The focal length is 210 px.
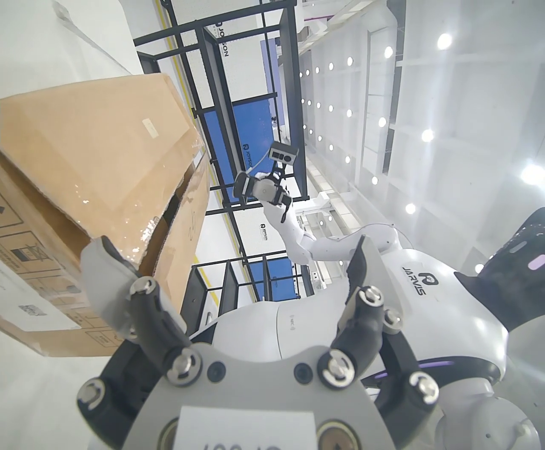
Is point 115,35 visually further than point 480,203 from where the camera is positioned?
No

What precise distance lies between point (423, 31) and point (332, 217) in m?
4.42

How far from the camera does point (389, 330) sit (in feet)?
0.24

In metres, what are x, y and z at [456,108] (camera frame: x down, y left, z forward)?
(-2.261, -3.693, 3.530)

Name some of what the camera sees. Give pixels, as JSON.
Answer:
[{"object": "box", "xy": [98, 149]}]

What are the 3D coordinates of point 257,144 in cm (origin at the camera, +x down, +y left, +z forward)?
(-122.4, 3.9, 295.5)

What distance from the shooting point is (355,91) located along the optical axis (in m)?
5.22

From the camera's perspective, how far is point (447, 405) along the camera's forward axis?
0.30m

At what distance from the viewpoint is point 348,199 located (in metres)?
5.80

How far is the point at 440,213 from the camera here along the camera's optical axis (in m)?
4.21

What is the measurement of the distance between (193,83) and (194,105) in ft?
0.88

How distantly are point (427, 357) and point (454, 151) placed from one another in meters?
5.22

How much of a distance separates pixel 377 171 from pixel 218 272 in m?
5.01

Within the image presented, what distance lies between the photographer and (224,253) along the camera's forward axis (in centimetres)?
305.0

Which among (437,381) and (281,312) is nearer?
(437,381)

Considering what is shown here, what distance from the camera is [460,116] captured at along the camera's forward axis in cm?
349.6

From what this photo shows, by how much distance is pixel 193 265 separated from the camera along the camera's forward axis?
193.4 cm
